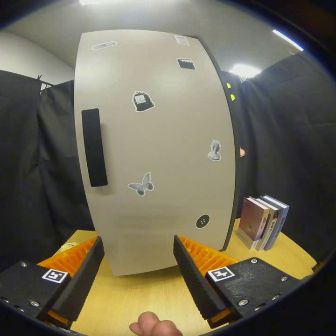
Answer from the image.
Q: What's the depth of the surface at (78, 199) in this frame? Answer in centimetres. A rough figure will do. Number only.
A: 86
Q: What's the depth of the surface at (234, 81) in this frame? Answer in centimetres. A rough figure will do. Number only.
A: 113
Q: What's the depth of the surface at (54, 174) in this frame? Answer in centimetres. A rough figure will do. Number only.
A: 81
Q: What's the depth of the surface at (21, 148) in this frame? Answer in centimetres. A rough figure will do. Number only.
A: 63
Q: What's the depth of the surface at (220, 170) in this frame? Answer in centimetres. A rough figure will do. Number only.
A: 32
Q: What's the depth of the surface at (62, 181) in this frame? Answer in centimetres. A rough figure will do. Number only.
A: 82
